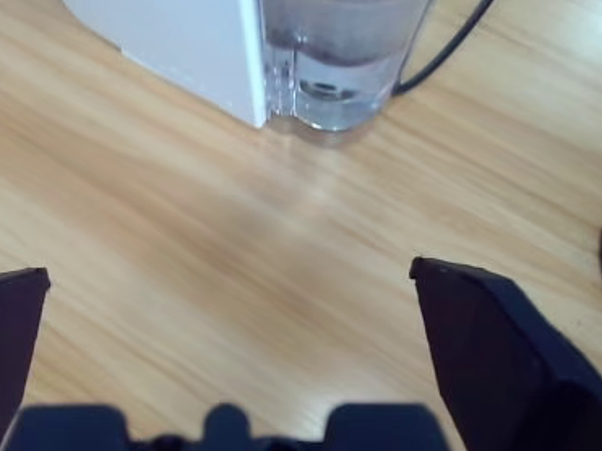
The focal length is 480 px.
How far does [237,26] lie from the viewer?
0.830 feet

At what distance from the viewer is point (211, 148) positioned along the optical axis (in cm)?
35.2

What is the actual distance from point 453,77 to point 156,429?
1.035 feet

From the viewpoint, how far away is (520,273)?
33.3cm

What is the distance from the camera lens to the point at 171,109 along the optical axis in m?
0.360

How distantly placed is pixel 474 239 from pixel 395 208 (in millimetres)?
55

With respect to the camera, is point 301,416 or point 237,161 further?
point 237,161

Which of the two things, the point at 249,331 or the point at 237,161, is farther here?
the point at 237,161

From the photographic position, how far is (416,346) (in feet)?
1.043

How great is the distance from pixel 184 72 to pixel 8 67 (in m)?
0.152

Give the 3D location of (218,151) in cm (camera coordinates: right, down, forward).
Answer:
(-6.0, -5.3, 35.2)

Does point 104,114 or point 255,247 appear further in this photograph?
point 104,114

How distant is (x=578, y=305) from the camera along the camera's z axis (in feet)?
1.076

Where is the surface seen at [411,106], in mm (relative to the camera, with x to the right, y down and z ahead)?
(75, -81, 363)

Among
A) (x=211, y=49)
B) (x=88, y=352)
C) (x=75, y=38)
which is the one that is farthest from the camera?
(x=75, y=38)

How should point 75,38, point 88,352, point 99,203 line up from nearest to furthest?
point 88,352
point 99,203
point 75,38

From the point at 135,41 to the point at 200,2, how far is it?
10.8cm

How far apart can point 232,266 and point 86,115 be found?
0.161 m

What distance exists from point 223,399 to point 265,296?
0.247 feet

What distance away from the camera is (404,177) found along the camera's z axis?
1.145ft

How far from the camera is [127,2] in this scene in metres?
0.294

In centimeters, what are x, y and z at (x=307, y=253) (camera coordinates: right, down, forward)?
(0.4, 1.9, 33.3)

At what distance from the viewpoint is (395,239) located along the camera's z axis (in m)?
0.337
